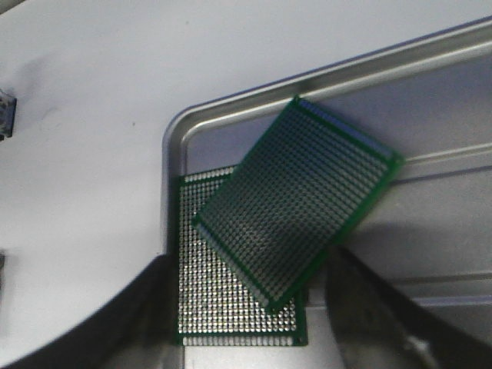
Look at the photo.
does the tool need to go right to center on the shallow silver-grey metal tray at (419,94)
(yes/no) yes
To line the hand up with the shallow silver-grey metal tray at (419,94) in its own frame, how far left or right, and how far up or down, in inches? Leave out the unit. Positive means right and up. [2.7, 1.9]
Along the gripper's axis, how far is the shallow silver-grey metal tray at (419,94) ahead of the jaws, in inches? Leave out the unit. 2.5
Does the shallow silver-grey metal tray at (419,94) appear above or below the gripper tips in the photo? above
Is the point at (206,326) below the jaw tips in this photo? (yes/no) yes
